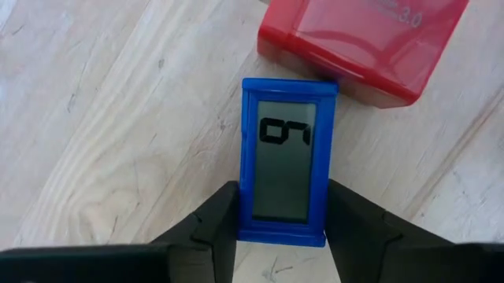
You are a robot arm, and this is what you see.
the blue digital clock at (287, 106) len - 59 mm
